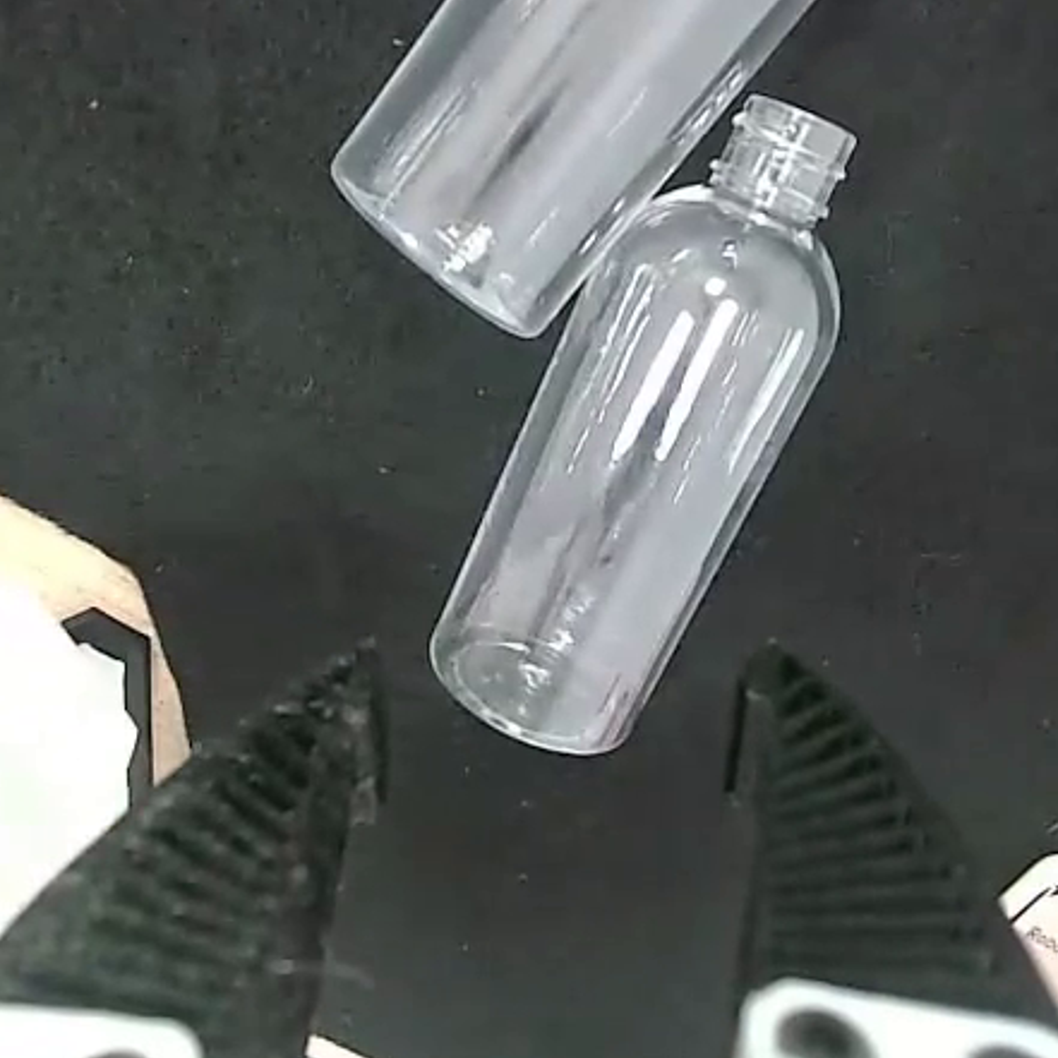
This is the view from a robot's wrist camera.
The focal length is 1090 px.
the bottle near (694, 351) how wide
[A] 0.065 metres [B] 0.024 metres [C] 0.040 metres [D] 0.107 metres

[C] 0.040 metres

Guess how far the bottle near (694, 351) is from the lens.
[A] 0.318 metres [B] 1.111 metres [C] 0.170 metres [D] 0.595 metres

[C] 0.170 metres

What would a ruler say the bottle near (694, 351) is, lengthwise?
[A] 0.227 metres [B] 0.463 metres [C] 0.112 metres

[C] 0.112 metres

